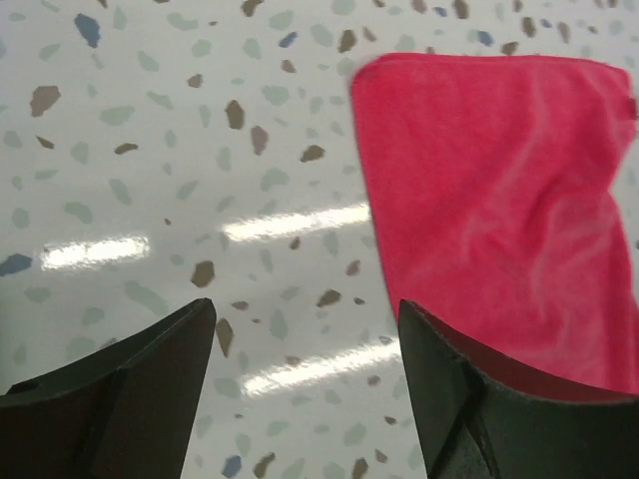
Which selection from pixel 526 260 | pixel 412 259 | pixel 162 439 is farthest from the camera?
pixel 526 260

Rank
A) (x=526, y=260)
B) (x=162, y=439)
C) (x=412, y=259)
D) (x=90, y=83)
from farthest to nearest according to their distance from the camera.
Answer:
1. (x=526, y=260)
2. (x=412, y=259)
3. (x=90, y=83)
4. (x=162, y=439)

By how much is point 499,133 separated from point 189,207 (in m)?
0.260

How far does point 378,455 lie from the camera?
0.979 ft

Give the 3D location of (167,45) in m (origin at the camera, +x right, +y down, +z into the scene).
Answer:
(-0.107, -0.133, 0.259)

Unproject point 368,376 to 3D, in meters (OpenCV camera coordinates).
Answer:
(0.033, 0.102, 0.297)

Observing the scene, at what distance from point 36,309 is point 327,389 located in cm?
19.8

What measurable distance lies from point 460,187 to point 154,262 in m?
0.240

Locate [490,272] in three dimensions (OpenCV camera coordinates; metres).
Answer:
(0.138, 0.025, 0.325)

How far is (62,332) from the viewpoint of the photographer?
0.239 metres

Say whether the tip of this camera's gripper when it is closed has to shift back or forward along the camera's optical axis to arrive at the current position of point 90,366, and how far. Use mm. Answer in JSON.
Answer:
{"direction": "back", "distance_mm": 65}

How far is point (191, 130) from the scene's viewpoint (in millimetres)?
263

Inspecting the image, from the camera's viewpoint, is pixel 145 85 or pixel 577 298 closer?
pixel 145 85

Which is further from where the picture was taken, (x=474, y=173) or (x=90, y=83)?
(x=474, y=173)

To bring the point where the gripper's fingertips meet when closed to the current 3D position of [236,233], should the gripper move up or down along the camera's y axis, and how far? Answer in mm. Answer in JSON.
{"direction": "up", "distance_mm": 31}

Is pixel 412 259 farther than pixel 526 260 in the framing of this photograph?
No

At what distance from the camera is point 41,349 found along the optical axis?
0.236 meters

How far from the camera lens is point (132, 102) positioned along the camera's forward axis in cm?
25.3

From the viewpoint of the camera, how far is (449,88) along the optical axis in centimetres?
31.9

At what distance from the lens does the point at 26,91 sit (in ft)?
0.774

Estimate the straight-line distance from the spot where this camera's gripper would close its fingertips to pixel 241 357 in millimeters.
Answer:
143

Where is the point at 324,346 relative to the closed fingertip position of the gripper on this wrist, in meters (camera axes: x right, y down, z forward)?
(0.007, 0.052, 0.139)

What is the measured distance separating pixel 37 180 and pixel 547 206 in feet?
1.266

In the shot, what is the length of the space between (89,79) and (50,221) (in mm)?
93

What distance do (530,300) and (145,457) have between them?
1.083 feet

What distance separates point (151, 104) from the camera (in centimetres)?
25.6

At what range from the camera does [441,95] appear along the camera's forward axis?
0.317m
